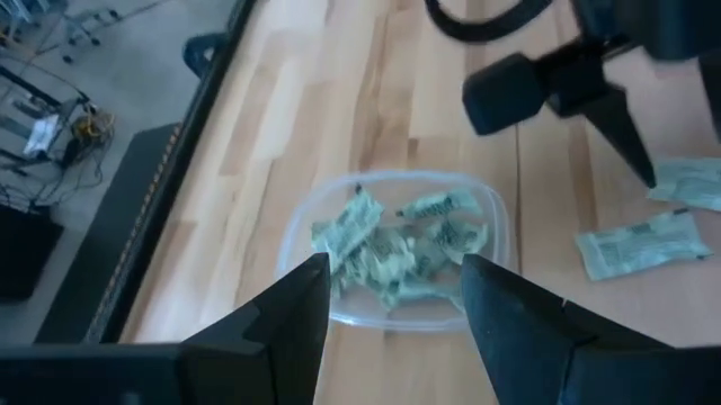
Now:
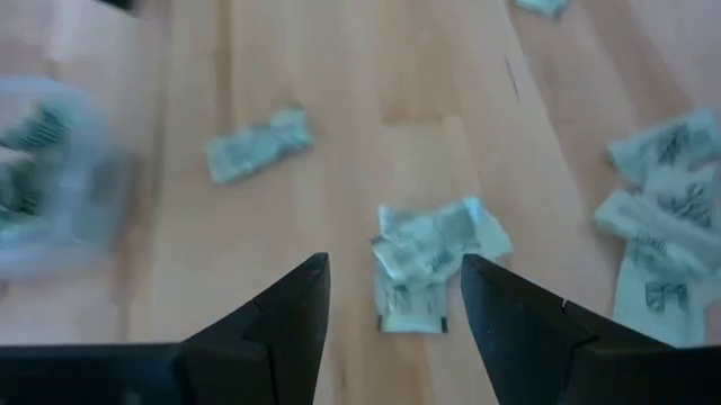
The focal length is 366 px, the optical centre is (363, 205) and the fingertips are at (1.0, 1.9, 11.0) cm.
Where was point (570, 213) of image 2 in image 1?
out of view
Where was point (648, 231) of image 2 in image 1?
out of view
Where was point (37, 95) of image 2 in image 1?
[448, 186]
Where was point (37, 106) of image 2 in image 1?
[446, 194]
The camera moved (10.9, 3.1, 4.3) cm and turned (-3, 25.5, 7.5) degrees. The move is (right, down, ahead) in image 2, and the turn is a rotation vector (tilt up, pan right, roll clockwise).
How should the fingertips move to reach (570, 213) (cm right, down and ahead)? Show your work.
Same point in image 1: out of view, so can't triangulate
Depth by eye: about 17.5 cm
Right of the camera = (x - centre x) * depth / focal length = (570 - 363) * 17.5 / 366 = 9.9 cm
Down from the camera = (y - centre y) * depth / focal length = (213 - 205) * 17.5 / 366 = 0.4 cm
From the fingertips = (right, down, depth) - fingertips = (9.9, 0.4, 17.5) - (1.0, 1.9, 11.0) = (8.9, -1.5, 6.5) cm
If I closed now, would that point be between the fingertips? no
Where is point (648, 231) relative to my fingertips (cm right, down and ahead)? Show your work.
Same point in image 1: out of view, so can't triangulate
Depth by eye: about 15.7 cm
Right of the camera: about 12.4 cm
Down from the camera: about 1.1 cm
From the fingertips = (right, down, depth) - fingertips = (12.4, 1.1, 15.7) - (1.0, 1.9, 11.0) = (11.4, -0.8, 4.7) cm
If I closed now, would that point be between the fingertips? no
